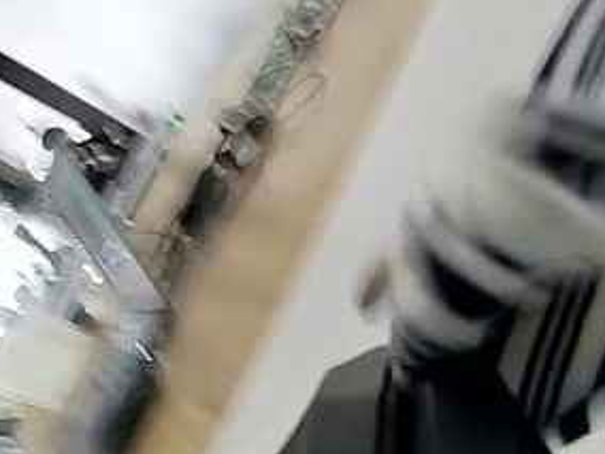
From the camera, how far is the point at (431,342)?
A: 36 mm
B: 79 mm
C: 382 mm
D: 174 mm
B
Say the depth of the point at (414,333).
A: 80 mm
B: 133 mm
A
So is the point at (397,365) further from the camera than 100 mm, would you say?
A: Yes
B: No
B
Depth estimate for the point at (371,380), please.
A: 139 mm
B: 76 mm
B
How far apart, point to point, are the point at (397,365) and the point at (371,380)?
6 mm
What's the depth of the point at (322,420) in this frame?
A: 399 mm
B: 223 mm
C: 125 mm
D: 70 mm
D
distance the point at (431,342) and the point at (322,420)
18 mm
